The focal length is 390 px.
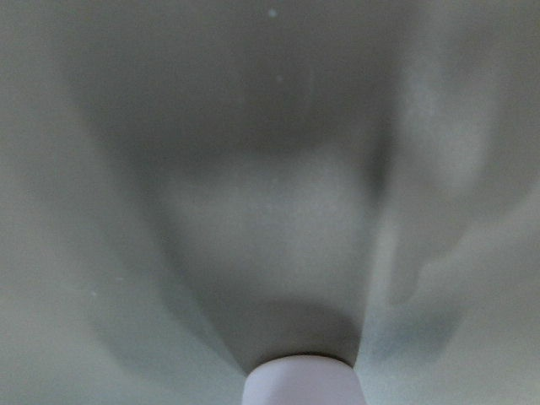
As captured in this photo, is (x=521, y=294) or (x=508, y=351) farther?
(x=508, y=351)

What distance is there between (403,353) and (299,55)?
15.9 centimetres

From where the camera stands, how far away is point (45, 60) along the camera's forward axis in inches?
3.24

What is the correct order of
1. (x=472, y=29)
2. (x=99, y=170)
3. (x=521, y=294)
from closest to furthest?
(x=472, y=29), (x=99, y=170), (x=521, y=294)

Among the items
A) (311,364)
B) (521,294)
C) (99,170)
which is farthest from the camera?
(311,364)

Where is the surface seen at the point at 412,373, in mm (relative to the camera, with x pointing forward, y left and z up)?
(207, -75, -91)

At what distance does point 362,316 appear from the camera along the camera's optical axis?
6.41 inches

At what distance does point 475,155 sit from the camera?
0.338ft

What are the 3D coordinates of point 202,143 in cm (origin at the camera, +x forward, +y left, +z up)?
(9.8, 1.7, 1.5)

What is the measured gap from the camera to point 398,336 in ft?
0.576

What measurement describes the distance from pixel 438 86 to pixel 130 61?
6.8 cm

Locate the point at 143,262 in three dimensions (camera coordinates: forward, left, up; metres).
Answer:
(0.132, 0.043, -0.021)

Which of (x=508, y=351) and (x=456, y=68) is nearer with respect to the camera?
(x=456, y=68)

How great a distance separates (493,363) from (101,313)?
19.2 centimetres

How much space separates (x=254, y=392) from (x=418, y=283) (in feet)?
0.299

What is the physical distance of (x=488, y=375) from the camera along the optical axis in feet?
0.698

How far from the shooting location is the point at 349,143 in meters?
0.099

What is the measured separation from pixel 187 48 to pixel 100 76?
0.021m

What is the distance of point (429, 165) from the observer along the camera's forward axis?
0.105m

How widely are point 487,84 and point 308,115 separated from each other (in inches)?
1.61

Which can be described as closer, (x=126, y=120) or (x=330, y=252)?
(x=126, y=120)

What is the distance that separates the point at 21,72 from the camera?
0.084 m

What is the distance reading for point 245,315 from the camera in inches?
6.26
